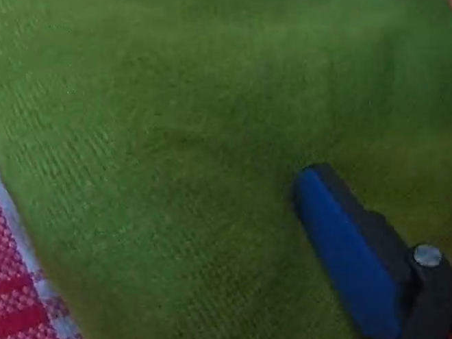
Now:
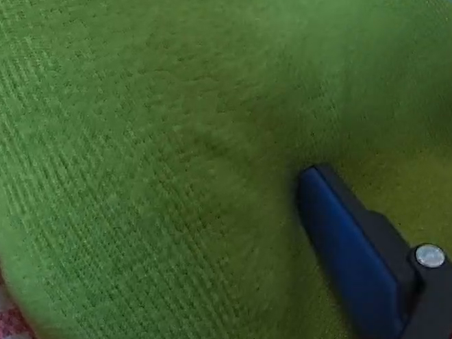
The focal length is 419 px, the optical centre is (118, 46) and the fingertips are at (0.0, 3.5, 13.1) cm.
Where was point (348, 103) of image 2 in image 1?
[344, 108]
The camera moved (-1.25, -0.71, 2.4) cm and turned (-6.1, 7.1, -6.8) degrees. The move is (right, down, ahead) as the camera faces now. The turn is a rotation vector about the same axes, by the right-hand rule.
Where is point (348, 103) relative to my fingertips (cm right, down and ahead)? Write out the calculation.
Same point in image 1: (344, 108)
Lens distortion: large, but it has little effect on this depth
Corrected for the turn = (344, 108) rotated by (6.1, -7.1, 6.8) degrees = (273, 82)
Disparity in x = 273 − 348 = -75 px
Pixels from centre = 273 − 118 = 155 px
Depth = (focal length × move right − pixels from centre × move ahead) / disparity = (419 × (-1.25) − 155 × 2.4) / (-75) = (-523.75 − 372) / (-75) = -895.75 / (-75) = 11.9 cm
Right of the camera ≈ 7.4 cm
Down from the camera ≈ 1.8 cm
From the fingertips = (right, down, depth) − fingertips = (7.4, 1.8, 11.9) − (0.0, 3.5, 13.1) = (7.4, -1.7, -1.2) cm
Is that point where the fingertips would close? no
